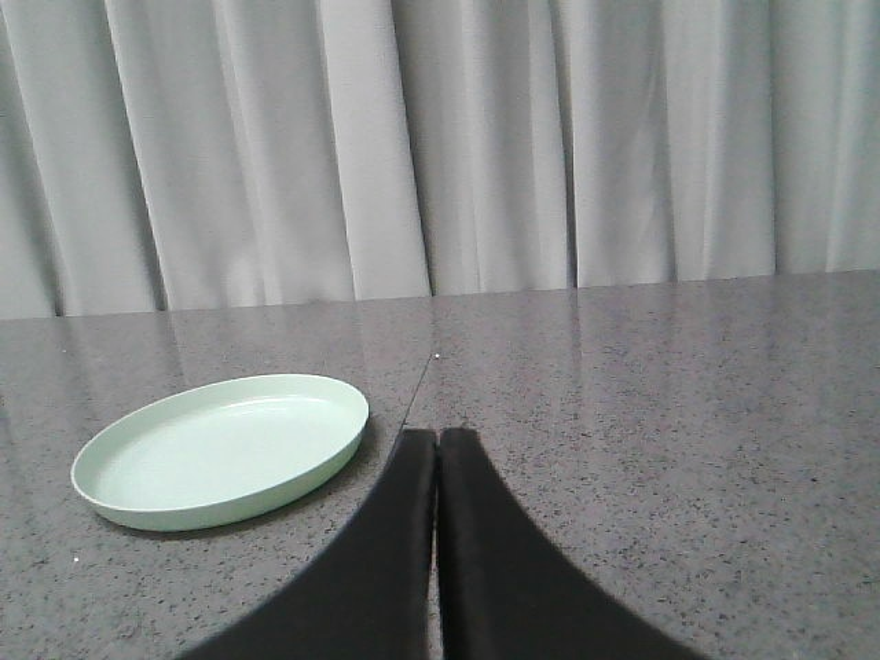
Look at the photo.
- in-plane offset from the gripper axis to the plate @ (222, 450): Left: 146 mm; down: 188 mm
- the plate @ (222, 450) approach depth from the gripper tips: 301 mm
